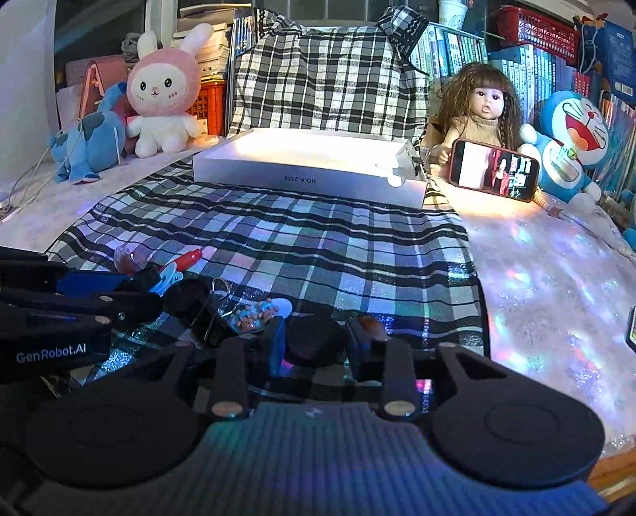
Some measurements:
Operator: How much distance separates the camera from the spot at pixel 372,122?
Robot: 51.4 cm
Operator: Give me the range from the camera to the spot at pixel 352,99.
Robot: 51.1 cm
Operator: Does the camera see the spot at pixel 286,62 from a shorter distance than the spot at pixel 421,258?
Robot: no
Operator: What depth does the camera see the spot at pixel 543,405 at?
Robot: 4.6 cm
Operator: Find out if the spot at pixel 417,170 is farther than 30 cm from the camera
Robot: yes
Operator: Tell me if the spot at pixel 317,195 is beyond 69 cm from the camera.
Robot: no
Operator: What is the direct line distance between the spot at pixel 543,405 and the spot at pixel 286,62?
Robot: 63.5 cm
